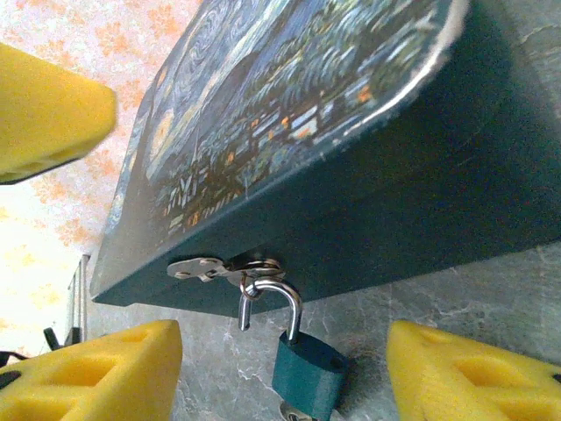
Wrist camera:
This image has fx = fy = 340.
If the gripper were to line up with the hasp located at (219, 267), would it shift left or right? left
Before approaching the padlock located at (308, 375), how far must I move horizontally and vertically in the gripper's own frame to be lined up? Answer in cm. right by 0.8 cm, down by 2.4 cm
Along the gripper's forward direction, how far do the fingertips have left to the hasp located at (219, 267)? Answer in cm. roughly 1.1 cm
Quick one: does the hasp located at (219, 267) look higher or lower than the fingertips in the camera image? higher
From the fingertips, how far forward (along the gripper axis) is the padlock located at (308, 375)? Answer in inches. roughly 0.3 in
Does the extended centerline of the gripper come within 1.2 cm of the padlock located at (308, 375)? no
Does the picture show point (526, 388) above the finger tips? no
